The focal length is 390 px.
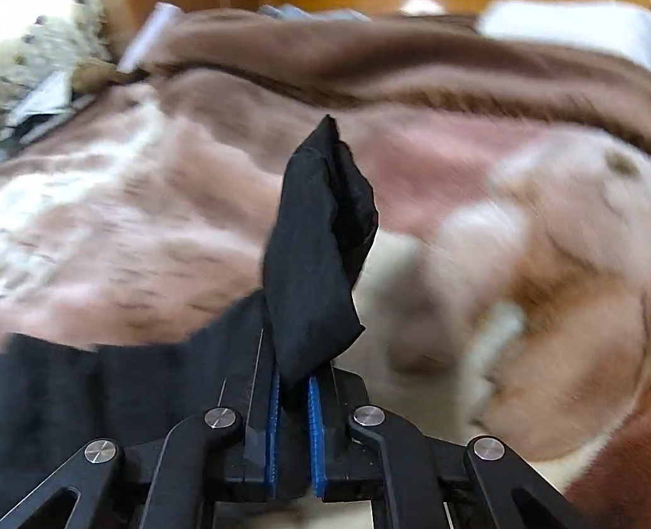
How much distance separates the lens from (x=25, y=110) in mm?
1182

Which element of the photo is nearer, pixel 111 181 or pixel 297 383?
pixel 297 383

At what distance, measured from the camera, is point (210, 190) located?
1.332 feet

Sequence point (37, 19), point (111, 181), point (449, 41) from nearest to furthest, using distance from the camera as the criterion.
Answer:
point (449, 41) → point (111, 181) → point (37, 19)

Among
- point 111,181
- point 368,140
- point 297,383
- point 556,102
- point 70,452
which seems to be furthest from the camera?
point 111,181

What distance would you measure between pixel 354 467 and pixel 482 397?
0.154m

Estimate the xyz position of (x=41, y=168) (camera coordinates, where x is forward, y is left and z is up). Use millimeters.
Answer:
(689, 647, 215)

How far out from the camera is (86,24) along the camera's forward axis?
1.234 m

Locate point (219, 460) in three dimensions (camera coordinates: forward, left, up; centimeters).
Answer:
(6.7, 2.0, -3.9)

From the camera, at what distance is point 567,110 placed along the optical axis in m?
0.249

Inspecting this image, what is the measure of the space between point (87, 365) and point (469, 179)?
0.962ft

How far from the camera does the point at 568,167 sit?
0.632ft

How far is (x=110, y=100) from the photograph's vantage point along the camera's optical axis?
874 millimetres

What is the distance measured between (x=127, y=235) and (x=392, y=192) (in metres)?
0.317

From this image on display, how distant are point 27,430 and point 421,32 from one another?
0.542m

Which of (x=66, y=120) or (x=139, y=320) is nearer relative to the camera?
(x=139, y=320)

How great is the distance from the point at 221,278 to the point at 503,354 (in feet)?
0.765

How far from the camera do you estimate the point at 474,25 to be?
508 mm

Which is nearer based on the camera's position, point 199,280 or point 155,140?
point 199,280

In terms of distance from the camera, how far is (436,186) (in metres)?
0.261

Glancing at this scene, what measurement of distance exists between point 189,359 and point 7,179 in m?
0.854

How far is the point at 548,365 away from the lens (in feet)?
0.536

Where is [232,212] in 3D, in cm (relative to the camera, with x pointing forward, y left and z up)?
(37.8, 9.3, 5.2)
